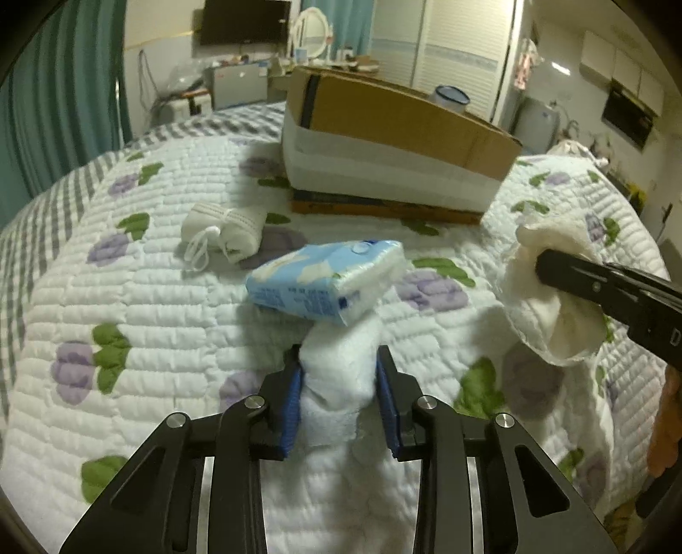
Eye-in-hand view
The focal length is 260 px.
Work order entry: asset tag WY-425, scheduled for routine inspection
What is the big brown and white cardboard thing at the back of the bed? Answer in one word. box
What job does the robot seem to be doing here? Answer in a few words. handling tissues and cloth items
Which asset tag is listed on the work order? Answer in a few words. WY-425
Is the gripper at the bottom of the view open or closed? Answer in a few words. partly open
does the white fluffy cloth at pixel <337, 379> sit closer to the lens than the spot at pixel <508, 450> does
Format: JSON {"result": false}
